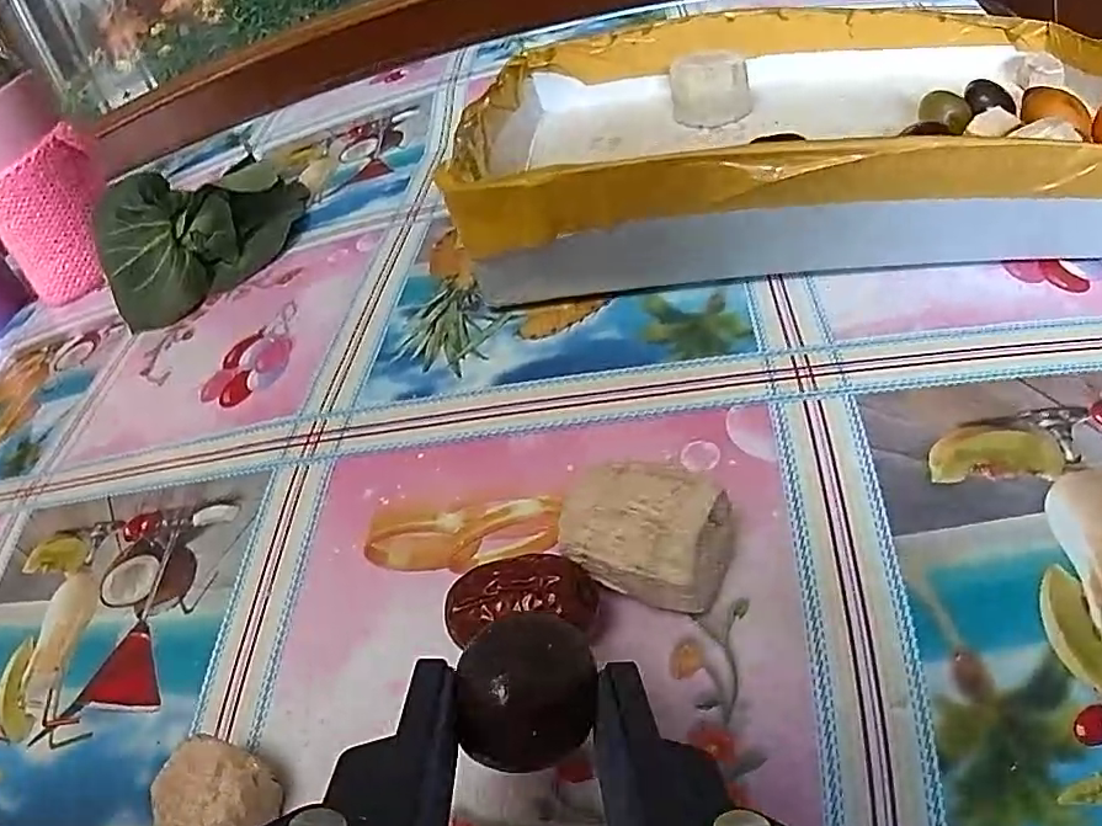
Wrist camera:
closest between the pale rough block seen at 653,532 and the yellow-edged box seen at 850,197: the pale rough block
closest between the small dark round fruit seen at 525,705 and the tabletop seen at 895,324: the small dark round fruit
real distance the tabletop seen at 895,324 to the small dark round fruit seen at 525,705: 159 mm
